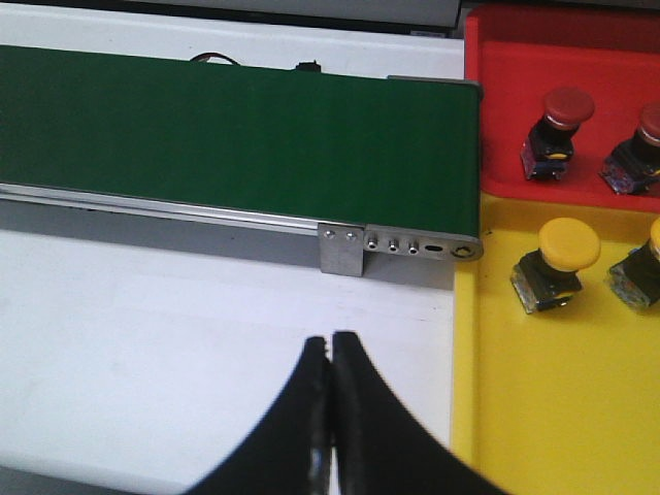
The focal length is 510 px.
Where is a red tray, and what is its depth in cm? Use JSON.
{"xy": [526, 52], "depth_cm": 53.9}
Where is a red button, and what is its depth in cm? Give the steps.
Location: (569, 105)
Edge pixels: (545, 106), (594, 106)
Span in the image = 594 − 545 = 49 px
True span ≈ 3.5 cm
Depth = focal length × true span / span in the image = 510 × 3.5 / 49 = 36.4 cm
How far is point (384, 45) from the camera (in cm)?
55.6
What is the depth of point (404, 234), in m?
0.341
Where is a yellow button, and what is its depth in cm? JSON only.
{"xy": [569, 242], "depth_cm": 32.2}
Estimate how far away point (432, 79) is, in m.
0.420
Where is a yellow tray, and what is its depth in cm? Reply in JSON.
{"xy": [558, 386], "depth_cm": 34.9}
